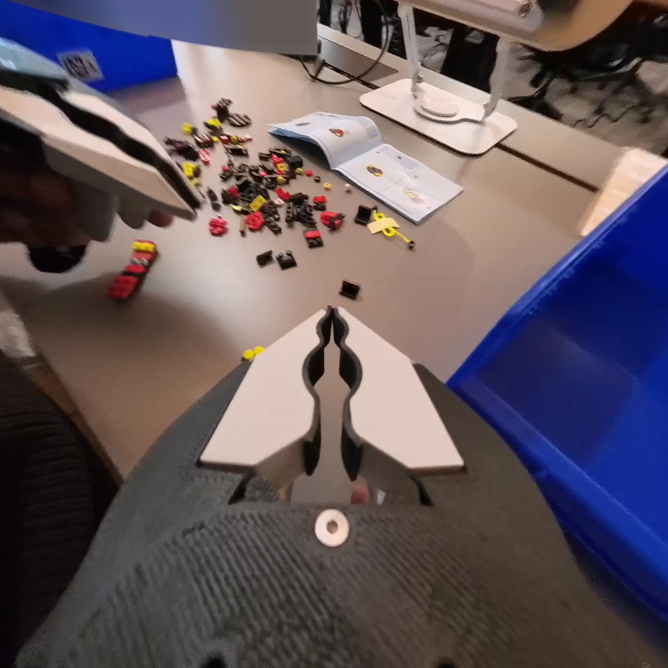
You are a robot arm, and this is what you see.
Query: Could you estimate how far the open instruction booklet seen at [365, 162] is from the camera? (in cm)
Result: Approx. 36.3 cm.
Query: From this vantage point, how far off is the white monitor stand seen at [441, 112]? (in cm)
Result: Approx. 44.0 cm.
Query: quick check: the surface at [272, 323] or the surface at [476, 208] closer to cam?
Result: The surface at [272, 323].
Query: Estimate how far from the lens the surface at [52, 102] is. (in cm)
Result: Approx. 15.7 cm.
Query: Between the surface at [651, 590] and the surface at [358, 299], what's closest to the camera?
Result: The surface at [651, 590].
Query: Has the surface at [613, 372] got more than 57 cm of space between it and the camera? Write 1 for yes and 0 for no.
Result: 0
Query: How far are the white monitor stand seen at [441, 112] and the open instruction booklet seen at [365, 162] from each other? (in cm)
Result: Approx. 19.6 cm.
